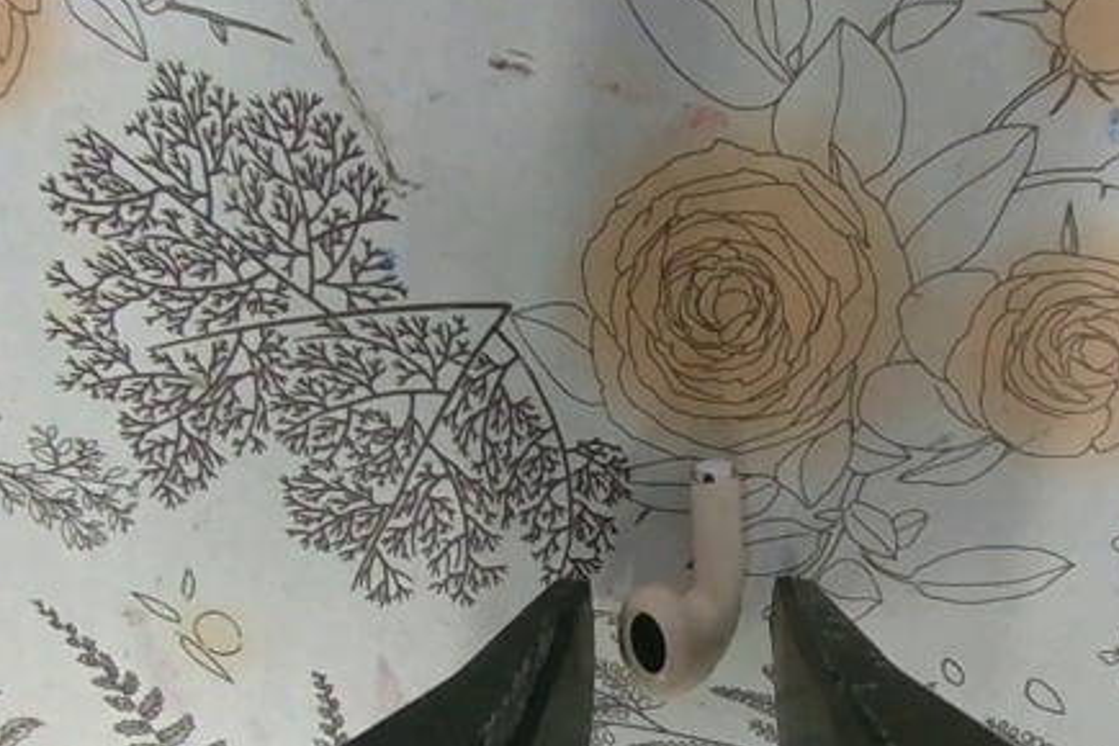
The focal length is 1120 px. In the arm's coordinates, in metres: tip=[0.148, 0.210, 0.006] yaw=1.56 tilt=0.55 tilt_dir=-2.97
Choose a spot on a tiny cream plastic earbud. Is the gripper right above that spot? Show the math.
Tiny cream plastic earbud: at (672, 623)
Where the gripper would land: (681, 607)
Offset right in the picture: about -0.001 m
Offset up in the picture: about -0.001 m
Picture right, in the arm's axes = (cos(yaw), sin(yaw)) = (cos(1.56), sin(1.56)) = (0.011, 1.000)
Picture up, in the arm's axes = (-sin(yaw), cos(yaw)) = (-1.000, 0.011)
Move = offset right * picture right + offset up * picture up = -0.001 * (0.011, 1.000) + (-0.001) * (-1.000, 0.011) = (0.001, -0.001) m
Goal = tip + move = (0.148, 0.210) + (0.001, -0.001) = (0.149, 0.209) m
Distance to move = sqrt(0.001^2 + (-0.001)^2) = 0.001 m
Lined up (within 0.02 m)? 0.001 < 0.02, so yes
